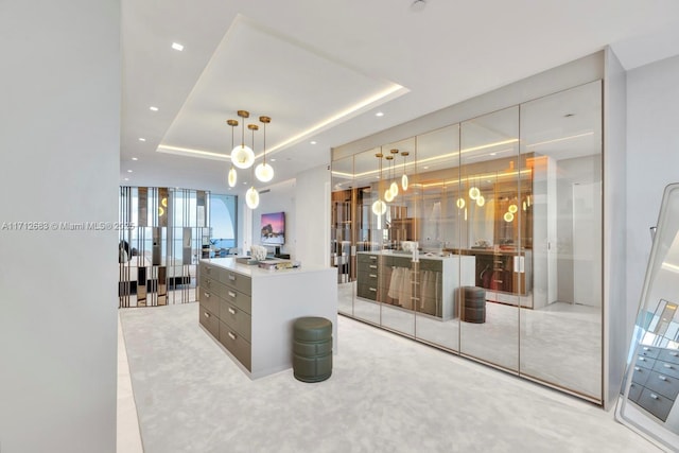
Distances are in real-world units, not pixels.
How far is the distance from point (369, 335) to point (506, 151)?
9.36ft

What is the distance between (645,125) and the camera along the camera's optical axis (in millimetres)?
2648

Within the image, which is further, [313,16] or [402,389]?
[402,389]

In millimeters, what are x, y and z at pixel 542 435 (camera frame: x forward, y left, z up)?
(2146, -1432, -1473)

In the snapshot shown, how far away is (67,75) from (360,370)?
311 centimetres

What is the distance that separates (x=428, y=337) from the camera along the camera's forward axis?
3984 mm

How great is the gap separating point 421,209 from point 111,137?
362 centimetres

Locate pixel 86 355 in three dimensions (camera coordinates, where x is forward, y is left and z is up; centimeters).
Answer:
(136, 113, -58)

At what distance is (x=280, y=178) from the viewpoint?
854 cm

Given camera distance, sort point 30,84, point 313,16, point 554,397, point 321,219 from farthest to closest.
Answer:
point 321,219 > point 554,397 > point 313,16 > point 30,84

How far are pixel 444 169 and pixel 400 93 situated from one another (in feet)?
3.69

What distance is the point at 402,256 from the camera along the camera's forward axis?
15.2 ft

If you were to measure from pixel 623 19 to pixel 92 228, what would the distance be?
138 inches

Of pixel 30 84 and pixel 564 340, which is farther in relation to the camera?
pixel 564 340

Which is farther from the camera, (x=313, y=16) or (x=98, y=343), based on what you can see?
(x=313, y=16)

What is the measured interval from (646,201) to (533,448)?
2270mm

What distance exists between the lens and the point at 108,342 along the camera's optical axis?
4.66 feet

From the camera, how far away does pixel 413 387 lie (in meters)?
2.77

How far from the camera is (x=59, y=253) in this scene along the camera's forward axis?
1297 mm

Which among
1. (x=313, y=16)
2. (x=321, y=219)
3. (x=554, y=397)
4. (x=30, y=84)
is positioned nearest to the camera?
(x=30, y=84)

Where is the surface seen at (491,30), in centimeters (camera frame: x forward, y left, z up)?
(227, -113, 146)

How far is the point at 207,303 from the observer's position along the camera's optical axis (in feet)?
13.6

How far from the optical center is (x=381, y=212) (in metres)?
4.91
